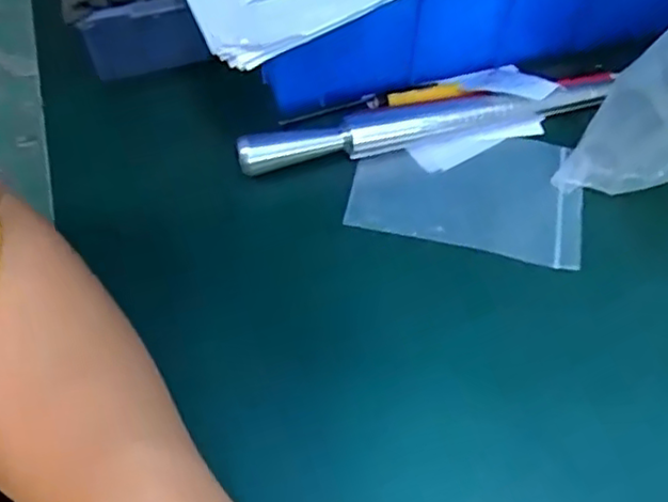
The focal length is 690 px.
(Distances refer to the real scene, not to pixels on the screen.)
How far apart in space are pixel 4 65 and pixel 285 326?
1.71 metres

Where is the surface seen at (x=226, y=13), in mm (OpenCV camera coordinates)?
(-50, -110, 319)

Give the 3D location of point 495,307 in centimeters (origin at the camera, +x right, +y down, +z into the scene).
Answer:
(8.3, 2.9, 35.4)

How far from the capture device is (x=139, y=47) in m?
0.41

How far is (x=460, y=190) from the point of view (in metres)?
0.38

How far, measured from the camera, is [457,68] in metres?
0.41

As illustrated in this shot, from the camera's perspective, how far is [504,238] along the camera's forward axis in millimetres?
364

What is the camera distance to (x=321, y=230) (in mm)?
382

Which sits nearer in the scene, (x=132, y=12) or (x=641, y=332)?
(x=641, y=332)

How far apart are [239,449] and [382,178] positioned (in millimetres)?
170

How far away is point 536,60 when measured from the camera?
42.2 cm

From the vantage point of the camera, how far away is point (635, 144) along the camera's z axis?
0.37 metres

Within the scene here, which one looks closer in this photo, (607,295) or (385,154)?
(607,295)

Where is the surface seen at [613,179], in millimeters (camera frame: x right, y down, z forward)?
(151, -38, 373)

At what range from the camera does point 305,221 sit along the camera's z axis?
1.277 ft

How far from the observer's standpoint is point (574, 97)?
39.4cm

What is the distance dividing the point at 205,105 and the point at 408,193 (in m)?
0.15

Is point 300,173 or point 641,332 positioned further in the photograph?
point 300,173

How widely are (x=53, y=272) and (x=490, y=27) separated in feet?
0.86

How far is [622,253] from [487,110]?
0.352ft

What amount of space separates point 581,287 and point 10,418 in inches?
10.68
